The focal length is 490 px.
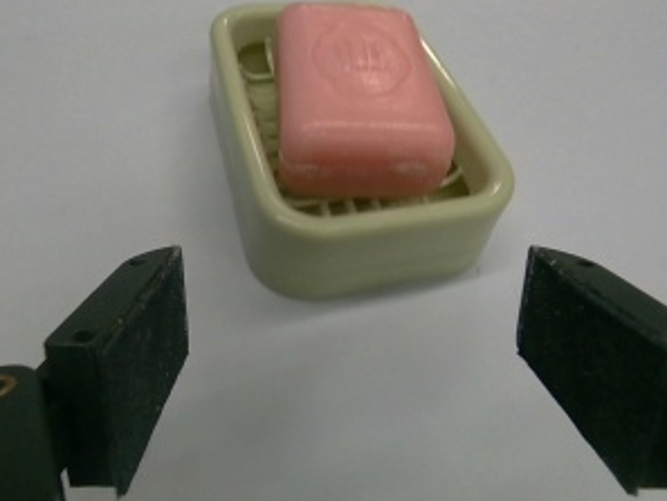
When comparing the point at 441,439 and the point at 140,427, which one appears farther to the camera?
the point at 441,439

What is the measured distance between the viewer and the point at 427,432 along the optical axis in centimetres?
14.1

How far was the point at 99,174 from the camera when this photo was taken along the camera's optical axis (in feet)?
0.58

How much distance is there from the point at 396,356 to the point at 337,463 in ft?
0.12

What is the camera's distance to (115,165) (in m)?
0.18

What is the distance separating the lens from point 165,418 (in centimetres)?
13.2

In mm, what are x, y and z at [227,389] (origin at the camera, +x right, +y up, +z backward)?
(-31, -40, -140)

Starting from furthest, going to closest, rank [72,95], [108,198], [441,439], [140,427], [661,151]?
1. [661,151]
2. [72,95]
3. [108,198]
4. [441,439]
5. [140,427]

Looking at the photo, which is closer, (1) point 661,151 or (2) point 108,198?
(2) point 108,198

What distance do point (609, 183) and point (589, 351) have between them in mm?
154

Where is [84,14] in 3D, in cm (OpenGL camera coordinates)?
(-12.5, 11.8, -23.4)

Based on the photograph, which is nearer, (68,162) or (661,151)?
(68,162)

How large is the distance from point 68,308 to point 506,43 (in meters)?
0.25

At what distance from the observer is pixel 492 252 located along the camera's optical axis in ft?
0.60

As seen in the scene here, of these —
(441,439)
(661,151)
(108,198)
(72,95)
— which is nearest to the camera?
(441,439)

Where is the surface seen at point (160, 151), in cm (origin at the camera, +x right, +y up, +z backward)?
(-6.9, 3.9, -18.9)

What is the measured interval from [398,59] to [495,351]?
100 millimetres

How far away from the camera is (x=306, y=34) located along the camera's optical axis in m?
0.16

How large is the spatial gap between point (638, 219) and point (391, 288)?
111 mm

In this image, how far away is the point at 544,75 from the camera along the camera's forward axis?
0.25 metres

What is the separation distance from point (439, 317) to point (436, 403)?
1.13 inches

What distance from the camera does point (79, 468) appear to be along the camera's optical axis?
6.8 cm

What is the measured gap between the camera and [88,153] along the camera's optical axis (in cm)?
18.3
